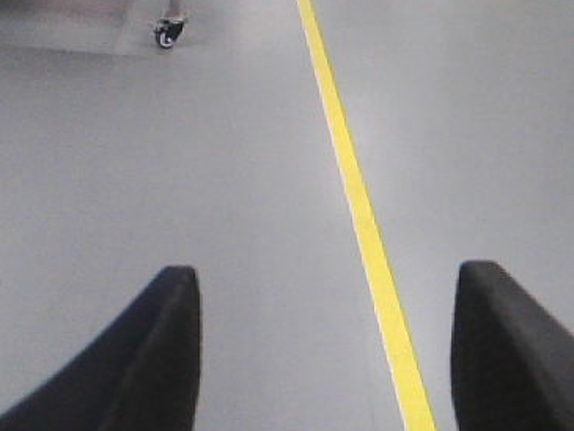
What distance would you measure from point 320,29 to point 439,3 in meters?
0.651

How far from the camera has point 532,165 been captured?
213.3cm

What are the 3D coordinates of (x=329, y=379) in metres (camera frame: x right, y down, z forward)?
(0.078, 0.294, 1.450)

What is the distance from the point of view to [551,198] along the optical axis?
200.7 centimetres

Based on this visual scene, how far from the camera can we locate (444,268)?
1735mm

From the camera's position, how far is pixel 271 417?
137.3 centimetres

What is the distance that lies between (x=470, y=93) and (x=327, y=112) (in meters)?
0.523

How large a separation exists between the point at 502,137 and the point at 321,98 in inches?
21.67

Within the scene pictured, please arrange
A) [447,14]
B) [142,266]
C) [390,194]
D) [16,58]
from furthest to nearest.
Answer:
[447,14] > [16,58] > [390,194] > [142,266]

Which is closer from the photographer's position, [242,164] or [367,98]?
[242,164]

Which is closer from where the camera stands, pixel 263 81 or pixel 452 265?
pixel 452 265

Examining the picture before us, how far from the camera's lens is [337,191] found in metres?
1.938

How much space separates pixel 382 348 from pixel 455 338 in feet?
4.697

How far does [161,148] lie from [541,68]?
144.4 cm

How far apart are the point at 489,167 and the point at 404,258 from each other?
1.687 ft

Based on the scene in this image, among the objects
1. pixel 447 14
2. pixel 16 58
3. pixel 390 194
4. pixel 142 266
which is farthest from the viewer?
pixel 447 14

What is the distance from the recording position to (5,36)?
2445mm

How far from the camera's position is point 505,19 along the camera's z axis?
9.958 ft

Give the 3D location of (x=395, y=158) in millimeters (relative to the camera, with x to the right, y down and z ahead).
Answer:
(295, -155, 2092)

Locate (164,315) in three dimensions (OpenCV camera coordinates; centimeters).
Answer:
(-1.5, 1.2, 10.0)

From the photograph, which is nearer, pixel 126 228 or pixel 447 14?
pixel 126 228

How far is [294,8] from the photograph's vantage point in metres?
2.894

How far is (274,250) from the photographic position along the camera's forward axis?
5.676ft
